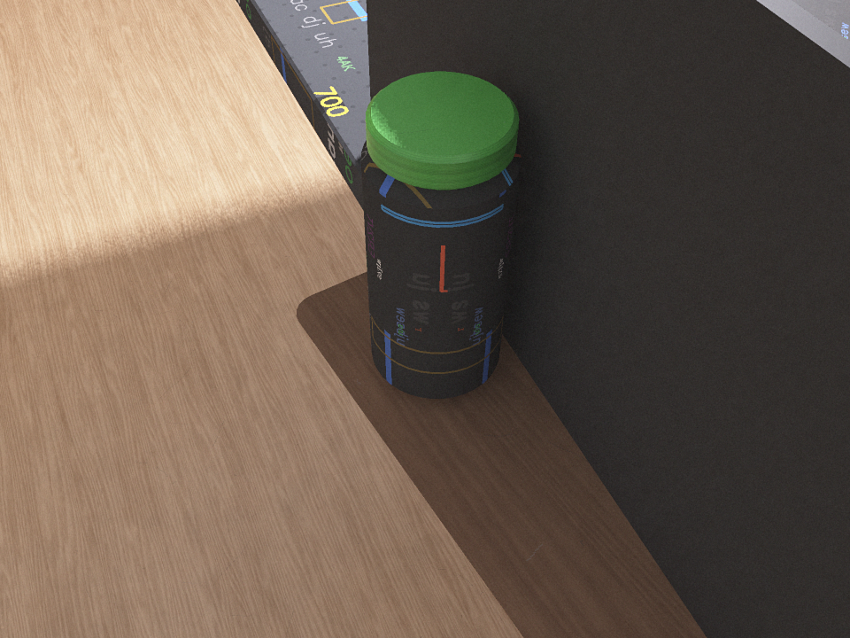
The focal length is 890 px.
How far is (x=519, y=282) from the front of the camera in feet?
1.29

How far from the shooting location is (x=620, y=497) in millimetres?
364

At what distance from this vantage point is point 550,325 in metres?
0.38

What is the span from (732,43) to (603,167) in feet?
0.26

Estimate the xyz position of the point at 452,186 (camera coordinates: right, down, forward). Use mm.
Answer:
(9, -46, 310)

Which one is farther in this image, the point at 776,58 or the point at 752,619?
the point at 752,619

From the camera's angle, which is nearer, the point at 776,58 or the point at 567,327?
the point at 776,58

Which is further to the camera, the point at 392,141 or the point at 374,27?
the point at 374,27

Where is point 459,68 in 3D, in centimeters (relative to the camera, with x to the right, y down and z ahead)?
(1.5, -10.8, 38.1)

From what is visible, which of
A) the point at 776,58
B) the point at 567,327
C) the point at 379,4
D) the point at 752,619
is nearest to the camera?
the point at 776,58

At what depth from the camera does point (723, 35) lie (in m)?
0.22

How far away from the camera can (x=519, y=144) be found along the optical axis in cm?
35.1

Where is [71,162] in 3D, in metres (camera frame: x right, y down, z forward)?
(-0.770, -0.340, 1.932)

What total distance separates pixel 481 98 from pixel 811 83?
0.14 meters

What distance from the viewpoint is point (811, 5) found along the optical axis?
433 mm

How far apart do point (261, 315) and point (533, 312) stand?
1297 millimetres

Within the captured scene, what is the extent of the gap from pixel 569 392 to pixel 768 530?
0.391 feet

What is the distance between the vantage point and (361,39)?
61.0cm

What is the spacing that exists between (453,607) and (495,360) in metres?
0.95

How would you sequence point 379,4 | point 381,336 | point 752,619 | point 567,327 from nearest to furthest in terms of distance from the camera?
point 752,619, point 567,327, point 381,336, point 379,4

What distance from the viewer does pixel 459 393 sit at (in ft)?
1.30

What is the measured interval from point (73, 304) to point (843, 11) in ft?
4.91

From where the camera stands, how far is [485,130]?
0.31 meters
